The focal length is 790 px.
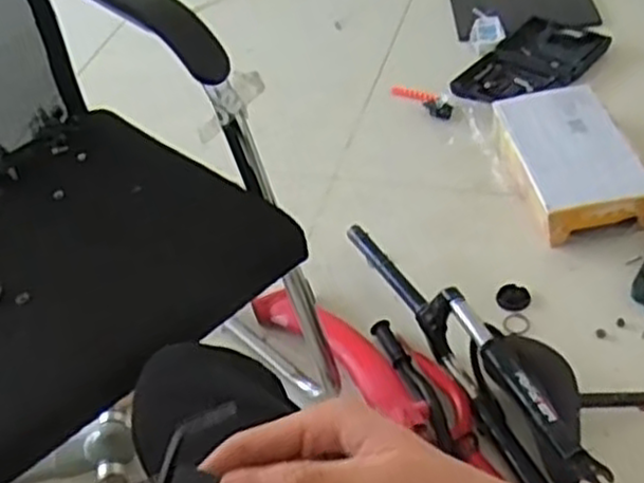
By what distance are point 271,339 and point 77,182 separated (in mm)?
487

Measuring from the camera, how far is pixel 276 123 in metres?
1.68

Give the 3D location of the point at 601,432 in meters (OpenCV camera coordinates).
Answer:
(0.393, 0.270, 1.108)

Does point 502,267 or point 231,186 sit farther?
point 502,267

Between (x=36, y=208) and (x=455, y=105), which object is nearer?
(x=36, y=208)

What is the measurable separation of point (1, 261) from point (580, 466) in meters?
0.71

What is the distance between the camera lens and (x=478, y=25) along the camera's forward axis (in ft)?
6.03

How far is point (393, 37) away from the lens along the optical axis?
191.5 cm

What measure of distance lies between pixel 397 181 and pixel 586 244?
382mm

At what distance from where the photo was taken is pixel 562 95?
151.9 centimetres

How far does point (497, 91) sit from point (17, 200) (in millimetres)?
1090

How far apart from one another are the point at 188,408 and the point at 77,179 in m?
0.43

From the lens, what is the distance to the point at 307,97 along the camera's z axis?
1.73m

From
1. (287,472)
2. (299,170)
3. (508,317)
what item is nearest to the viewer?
(287,472)

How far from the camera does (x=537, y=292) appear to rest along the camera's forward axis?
1.32m

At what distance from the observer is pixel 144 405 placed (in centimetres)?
64.8

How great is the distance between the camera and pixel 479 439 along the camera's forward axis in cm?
111.6

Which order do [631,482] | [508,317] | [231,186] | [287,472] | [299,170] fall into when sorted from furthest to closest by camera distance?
[299,170] → [508,317] → [631,482] → [231,186] → [287,472]

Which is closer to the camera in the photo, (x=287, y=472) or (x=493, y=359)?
(x=287, y=472)

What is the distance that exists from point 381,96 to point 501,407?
811 millimetres

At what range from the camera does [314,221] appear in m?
1.50

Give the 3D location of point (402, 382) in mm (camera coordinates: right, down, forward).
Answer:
(121, 212, 1185)

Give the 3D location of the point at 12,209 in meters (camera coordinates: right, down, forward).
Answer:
(-0.366, -0.037, 0.924)
